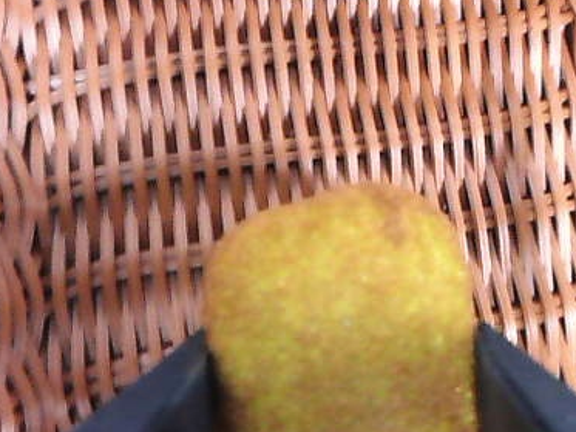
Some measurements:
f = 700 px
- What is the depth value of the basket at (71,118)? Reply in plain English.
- It's 16.0 cm away.
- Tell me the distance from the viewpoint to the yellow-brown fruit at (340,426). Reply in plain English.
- Roughly 11.0 cm.
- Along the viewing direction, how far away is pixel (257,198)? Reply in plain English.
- Roughly 16.1 cm from the viewpoint.
